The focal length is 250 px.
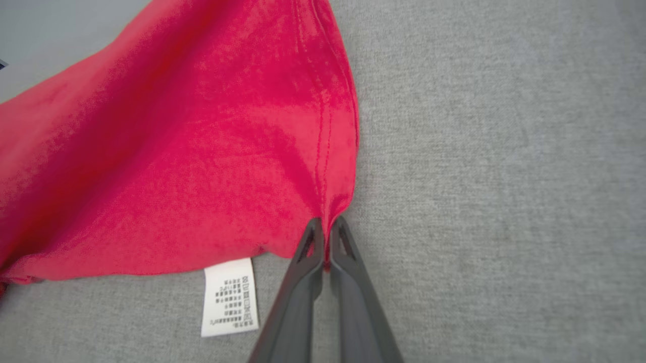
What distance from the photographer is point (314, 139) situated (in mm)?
111

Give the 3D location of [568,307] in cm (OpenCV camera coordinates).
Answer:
(7.7, 4.0, 7.4)

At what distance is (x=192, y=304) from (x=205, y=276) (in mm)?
12

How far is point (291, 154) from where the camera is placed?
4.38 inches

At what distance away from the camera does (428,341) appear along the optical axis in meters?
0.080

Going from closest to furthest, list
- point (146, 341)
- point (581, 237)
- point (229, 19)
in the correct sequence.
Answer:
1. point (581, 237)
2. point (146, 341)
3. point (229, 19)

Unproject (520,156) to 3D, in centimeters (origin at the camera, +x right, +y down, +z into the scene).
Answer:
(7.7, -0.9, 9.5)

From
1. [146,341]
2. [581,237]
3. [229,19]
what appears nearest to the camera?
[581,237]

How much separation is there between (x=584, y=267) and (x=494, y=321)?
0.035 metres

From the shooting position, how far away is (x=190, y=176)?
0.123 meters

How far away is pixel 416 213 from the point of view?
0.096 meters

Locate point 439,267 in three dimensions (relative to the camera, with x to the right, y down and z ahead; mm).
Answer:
(41, 31, 87)

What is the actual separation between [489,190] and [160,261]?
14.1 centimetres

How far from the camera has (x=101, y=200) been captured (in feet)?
0.430

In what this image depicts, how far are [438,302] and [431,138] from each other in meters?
0.064

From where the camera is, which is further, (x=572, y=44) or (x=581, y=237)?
(x=572, y=44)

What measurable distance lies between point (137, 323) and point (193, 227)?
4.7cm

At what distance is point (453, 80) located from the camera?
4.60 inches

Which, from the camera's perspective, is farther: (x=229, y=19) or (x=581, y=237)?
(x=229, y=19)

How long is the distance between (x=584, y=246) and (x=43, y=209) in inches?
9.15

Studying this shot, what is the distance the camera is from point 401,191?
100 mm

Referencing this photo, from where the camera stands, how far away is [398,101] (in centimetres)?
11.8

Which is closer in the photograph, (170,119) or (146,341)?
(146,341)
